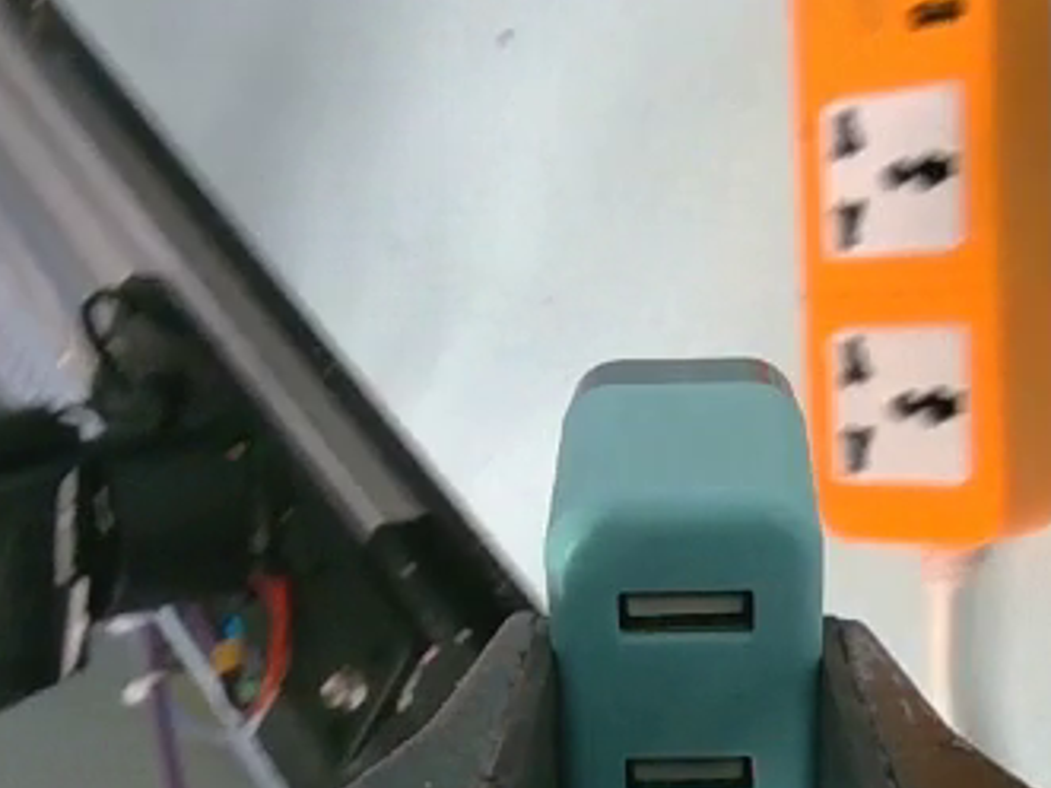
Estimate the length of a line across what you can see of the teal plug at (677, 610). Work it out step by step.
Physical size ≈ 2.5 cm
Opposite edges: (550, 610), (820, 610)
Size in pixels = 820 − 550 = 270 px
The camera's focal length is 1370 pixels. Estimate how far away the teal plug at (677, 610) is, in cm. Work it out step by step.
Depth = focal length × physical size / size in pixels = 1370 × 2.5 / 270 = 12.7 cm
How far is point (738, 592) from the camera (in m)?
0.126
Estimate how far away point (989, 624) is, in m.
0.323
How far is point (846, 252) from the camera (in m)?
0.300
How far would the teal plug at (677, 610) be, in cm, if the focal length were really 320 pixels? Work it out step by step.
Depth = focal length × physical size / size in pixels = 320 × 2.5 / 270 = 3.0 cm
